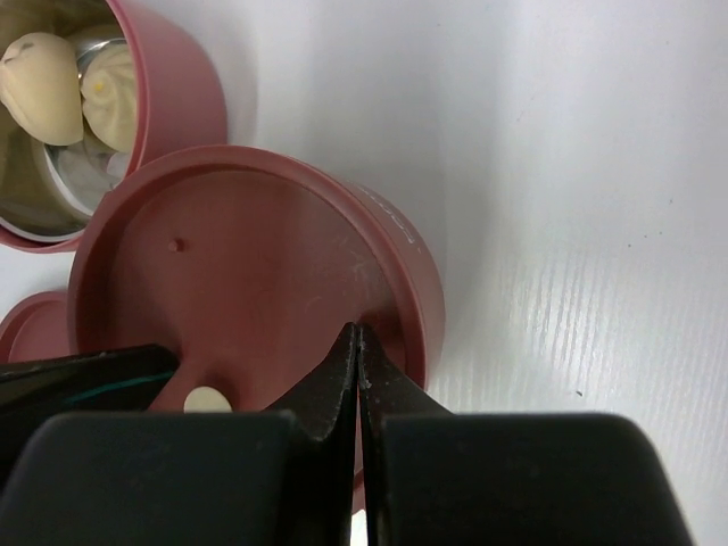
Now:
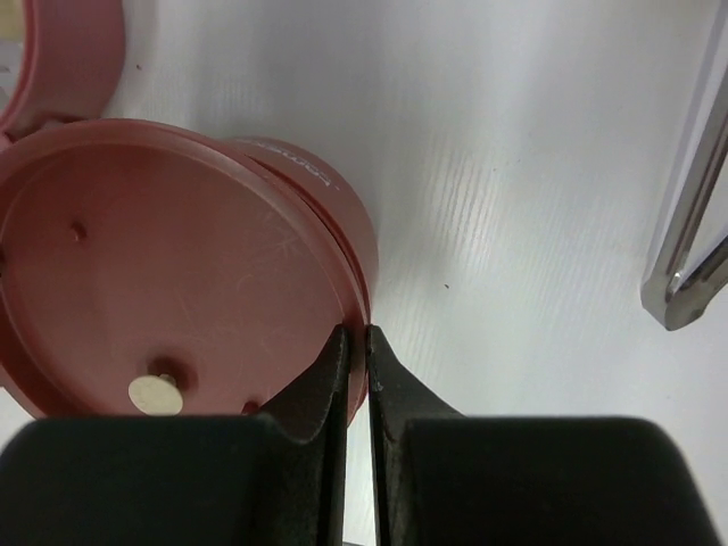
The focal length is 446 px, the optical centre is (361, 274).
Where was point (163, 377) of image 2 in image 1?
moved
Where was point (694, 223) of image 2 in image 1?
out of view
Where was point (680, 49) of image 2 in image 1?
out of view
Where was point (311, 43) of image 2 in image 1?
[405, 129]
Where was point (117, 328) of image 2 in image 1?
hidden
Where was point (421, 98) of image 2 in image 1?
[530, 173]
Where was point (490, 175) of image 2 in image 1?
[625, 254]
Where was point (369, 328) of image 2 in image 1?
on the gripper
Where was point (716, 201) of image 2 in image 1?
out of view
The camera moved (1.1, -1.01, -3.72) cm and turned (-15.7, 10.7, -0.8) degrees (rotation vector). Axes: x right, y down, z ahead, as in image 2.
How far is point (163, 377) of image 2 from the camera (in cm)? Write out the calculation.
Same point in image 1: it moved, so can't triangulate
Depth by eye ≈ 16.8 cm
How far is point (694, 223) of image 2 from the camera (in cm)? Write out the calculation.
Same point in image 1: out of view, so can't triangulate
Depth by eye ≈ 25.1 cm
